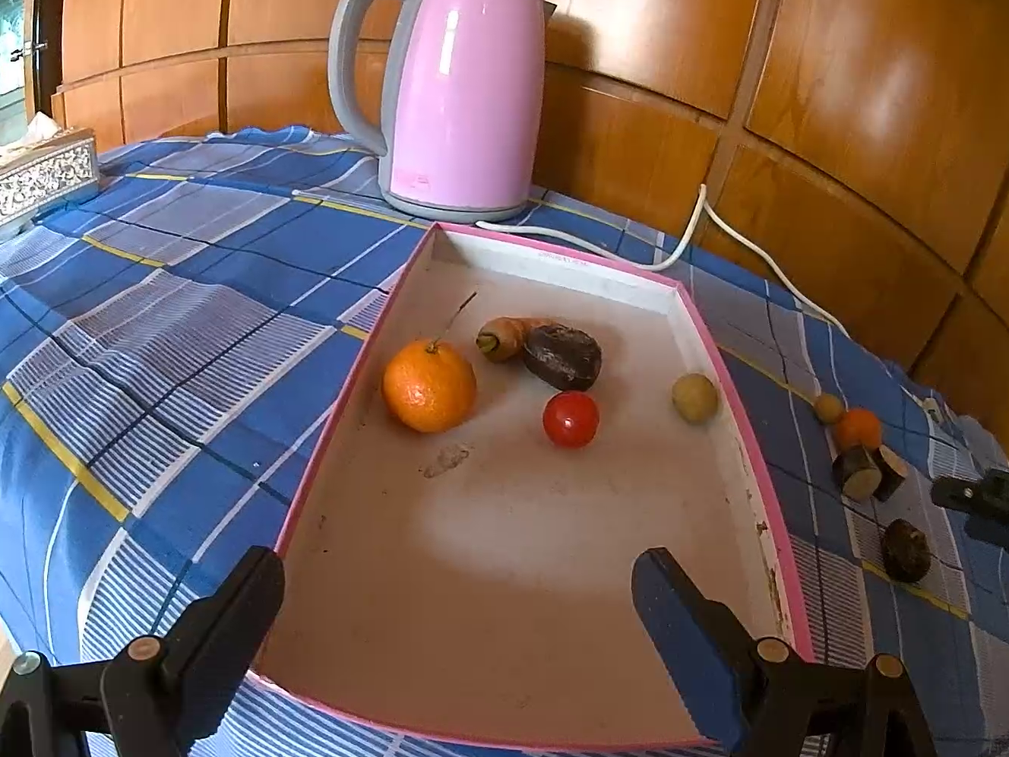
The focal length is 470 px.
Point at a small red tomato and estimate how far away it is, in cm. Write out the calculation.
Location: (572, 414)
Edge pixels: (542, 419), (599, 419)
Size in pixels = 599 − 542 = 57 px
Physical size ≈ 2.4 cm
Distance = focal length × physical size / size in pixels = 470 × 2.4 / 57 = 19.8 cm
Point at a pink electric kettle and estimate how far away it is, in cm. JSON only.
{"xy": [453, 144], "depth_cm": 32.9}
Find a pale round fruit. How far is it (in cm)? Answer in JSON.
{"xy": [694, 397], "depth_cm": 22.3}
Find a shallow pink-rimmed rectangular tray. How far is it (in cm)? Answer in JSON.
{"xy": [458, 600], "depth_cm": 14.9}
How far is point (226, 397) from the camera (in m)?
0.200
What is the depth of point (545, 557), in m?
0.165
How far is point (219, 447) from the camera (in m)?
0.178
